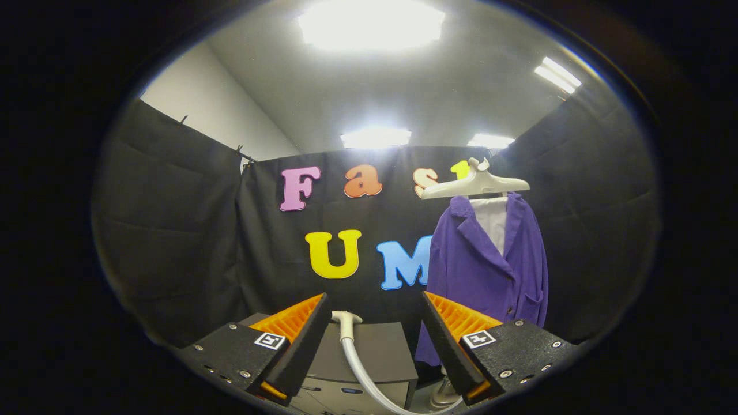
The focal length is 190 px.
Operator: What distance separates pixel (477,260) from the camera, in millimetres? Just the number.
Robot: 425
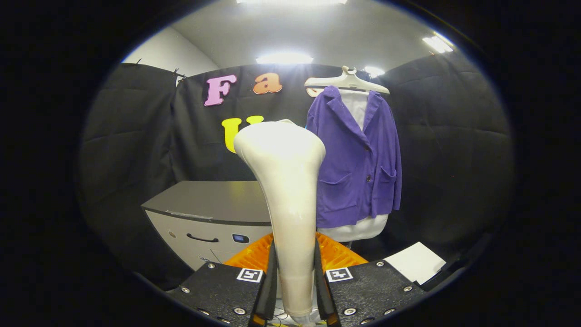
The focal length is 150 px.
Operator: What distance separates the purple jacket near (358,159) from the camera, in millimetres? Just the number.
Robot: 499
